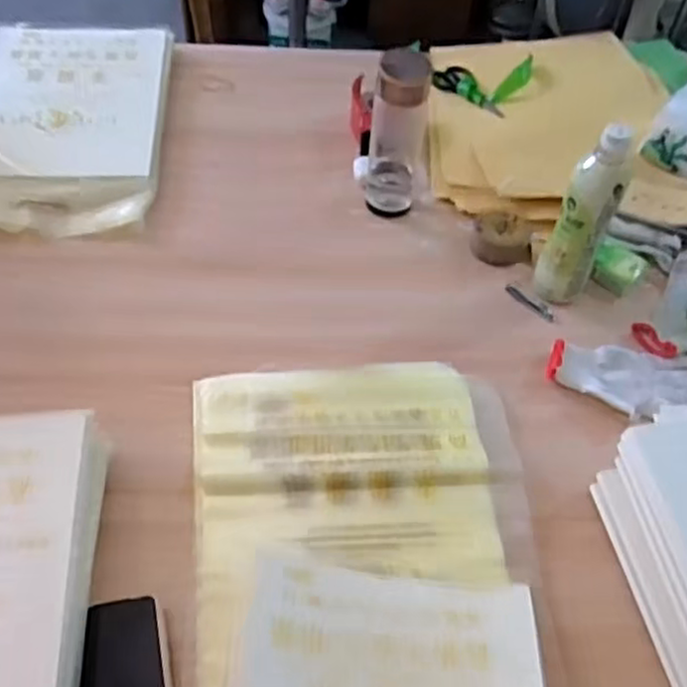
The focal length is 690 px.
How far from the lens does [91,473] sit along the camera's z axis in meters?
0.639

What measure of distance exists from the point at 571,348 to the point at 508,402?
0.334 ft

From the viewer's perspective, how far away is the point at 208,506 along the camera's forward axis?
66.1 centimetres

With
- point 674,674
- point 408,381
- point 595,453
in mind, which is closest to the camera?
point 674,674

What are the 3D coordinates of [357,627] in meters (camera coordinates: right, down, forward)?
(0.013, 0.247, 0.561)

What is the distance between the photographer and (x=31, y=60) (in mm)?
1109

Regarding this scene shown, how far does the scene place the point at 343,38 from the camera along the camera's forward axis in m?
2.790

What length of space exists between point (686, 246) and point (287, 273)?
513 mm

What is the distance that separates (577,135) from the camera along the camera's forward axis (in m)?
1.049

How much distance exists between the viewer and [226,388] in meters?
0.752

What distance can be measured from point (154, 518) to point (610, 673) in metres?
0.454

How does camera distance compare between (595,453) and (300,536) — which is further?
(595,453)

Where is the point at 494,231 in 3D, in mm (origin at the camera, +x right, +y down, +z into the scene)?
(194, -133, 920)

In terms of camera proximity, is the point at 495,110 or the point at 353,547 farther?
the point at 495,110

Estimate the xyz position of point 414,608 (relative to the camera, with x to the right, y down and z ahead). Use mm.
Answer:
(64, 240, 589)

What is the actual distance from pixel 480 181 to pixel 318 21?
66.69 inches

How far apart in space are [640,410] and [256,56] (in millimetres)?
802

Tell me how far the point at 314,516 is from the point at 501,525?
0.612 ft

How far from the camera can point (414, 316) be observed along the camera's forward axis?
0.922m

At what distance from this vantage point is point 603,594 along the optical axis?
2.047 ft

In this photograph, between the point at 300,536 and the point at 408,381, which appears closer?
the point at 300,536

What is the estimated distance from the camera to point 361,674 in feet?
1.716

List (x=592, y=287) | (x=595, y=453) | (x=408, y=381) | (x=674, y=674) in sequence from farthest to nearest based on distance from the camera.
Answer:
(x=592, y=287) > (x=408, y=381) > (x=595, y=453) > (x=674, y=674)
